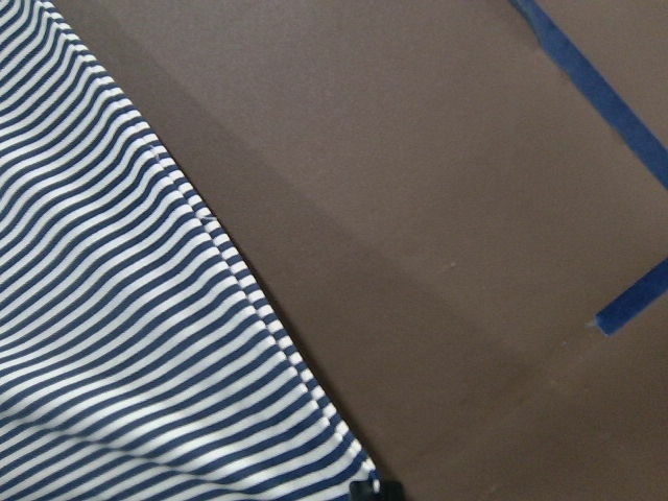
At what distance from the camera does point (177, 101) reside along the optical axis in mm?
205

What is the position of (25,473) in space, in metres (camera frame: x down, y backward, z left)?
(0.088, -0.187, 0.121)

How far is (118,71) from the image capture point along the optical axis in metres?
0.208

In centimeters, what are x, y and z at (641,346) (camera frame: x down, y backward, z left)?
(3.8, -18.8, -12.0)

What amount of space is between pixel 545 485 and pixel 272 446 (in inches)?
4.33

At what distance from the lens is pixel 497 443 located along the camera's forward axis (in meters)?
0.193

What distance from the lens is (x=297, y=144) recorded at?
7.90 inches

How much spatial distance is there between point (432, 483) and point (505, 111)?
0.153 metres

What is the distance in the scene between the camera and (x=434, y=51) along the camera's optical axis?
0.196 m

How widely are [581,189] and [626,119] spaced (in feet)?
0.106

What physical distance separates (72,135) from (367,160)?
124 millimetres

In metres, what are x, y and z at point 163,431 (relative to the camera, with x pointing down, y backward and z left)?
(0.067, -0.176, 0.063)

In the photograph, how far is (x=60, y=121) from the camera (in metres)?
0.204

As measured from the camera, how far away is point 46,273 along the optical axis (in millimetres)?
199

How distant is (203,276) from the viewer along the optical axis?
184 mm

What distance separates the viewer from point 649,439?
188mm

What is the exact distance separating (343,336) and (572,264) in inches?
3.75

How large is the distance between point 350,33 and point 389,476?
0.597ft

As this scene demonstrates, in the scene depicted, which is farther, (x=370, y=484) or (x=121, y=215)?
(x=121, y=215)

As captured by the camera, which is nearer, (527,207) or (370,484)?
(370,484)
